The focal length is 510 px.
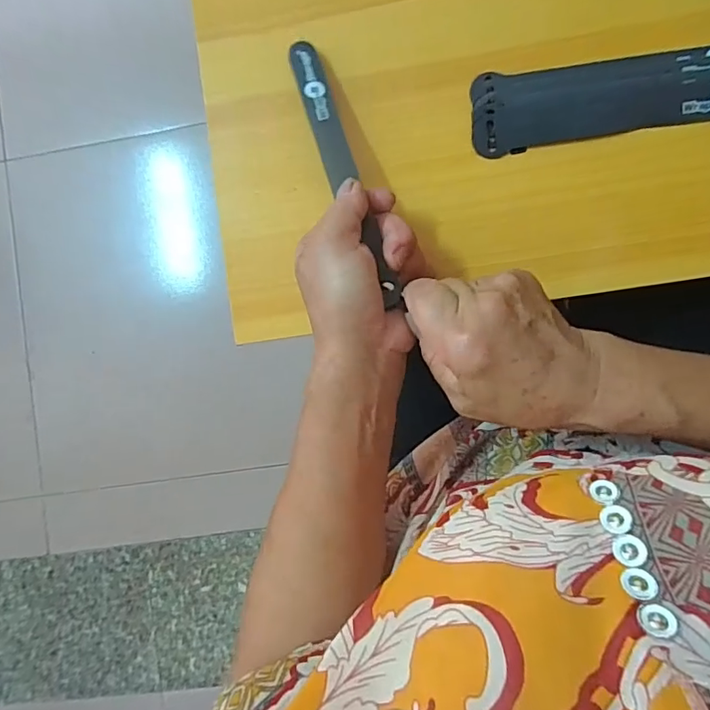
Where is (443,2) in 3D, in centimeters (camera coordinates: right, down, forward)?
(6.0, -23.9, 32.3)

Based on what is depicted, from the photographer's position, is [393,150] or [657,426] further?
[393,150]

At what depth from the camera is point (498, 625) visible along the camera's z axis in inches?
7.54

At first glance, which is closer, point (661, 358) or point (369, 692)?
point (369, 692)

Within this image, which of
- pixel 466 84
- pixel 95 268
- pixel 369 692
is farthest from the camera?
pixel 95 268

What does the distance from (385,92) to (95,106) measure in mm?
928

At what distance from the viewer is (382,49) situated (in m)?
0.330

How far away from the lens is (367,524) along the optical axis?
0.994ft

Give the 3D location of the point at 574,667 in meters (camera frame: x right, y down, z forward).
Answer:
(0.074, 0.103, 0.177)

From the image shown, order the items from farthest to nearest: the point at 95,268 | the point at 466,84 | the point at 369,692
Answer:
the point at 95,268, the point at 466,84, the point at 369,692

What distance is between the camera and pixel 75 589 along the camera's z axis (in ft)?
3.134

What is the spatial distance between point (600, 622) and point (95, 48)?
121.3cm

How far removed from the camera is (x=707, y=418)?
9.63 inches

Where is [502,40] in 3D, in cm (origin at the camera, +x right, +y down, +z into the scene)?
(9.8, -20.8, 31.6)

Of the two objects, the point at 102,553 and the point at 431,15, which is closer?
the point at 431,15

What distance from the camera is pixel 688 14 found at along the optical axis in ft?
0.999

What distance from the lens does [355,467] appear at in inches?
11.50

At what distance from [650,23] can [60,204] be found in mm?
918

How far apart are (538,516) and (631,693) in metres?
0.066

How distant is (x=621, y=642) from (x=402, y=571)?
0.273ft

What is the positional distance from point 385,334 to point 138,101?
3.322ft

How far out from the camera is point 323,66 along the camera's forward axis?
0.331m

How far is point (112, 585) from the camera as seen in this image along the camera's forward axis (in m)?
0.941
